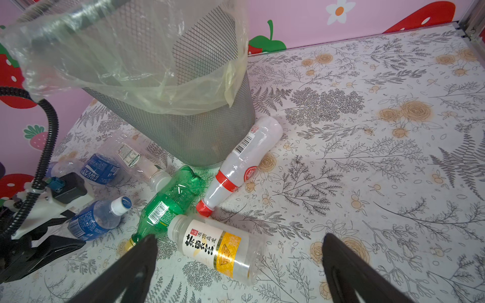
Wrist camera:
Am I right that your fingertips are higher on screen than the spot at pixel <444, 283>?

Yes

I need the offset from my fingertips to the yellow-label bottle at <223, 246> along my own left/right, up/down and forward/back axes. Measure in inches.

0.8 in left; 5.1 in down; 3.5 in forward

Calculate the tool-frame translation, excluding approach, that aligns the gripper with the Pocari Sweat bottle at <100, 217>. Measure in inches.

10.1 in left; 6.4 in down

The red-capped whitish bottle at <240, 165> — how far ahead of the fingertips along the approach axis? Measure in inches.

7.4 in

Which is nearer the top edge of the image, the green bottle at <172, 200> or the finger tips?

The green bottle at <172, 200>

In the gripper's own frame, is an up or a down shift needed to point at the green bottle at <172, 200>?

Down

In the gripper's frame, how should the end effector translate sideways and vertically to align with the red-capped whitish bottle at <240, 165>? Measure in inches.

0.1 in right; 2.8 in down

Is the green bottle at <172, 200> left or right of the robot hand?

Left

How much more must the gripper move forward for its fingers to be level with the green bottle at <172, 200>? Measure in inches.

6.4 in

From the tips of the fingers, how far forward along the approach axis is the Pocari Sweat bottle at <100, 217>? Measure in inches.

6.7 in

